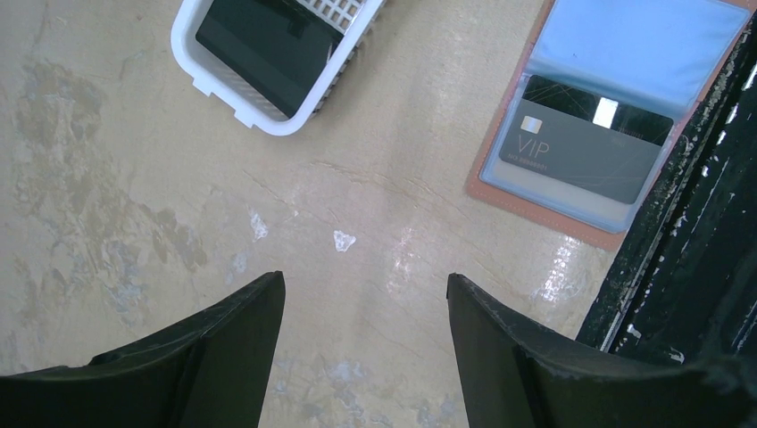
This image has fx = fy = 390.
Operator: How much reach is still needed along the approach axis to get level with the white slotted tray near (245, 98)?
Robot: The white slotted tray near (245, 98) is 13.8 centimeters ahead.
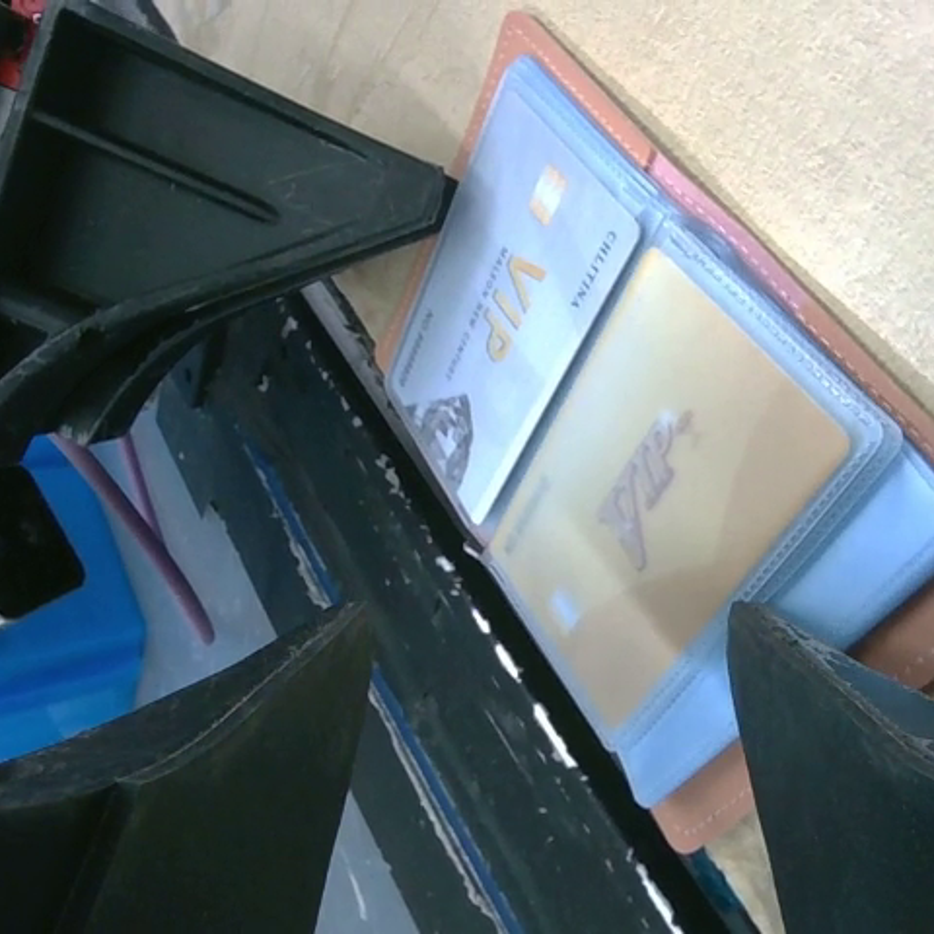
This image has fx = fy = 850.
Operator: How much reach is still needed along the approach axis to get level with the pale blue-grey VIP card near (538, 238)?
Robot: The pale blue-grey VIP card near (538, 238) is 7.6 centimeters ahead.
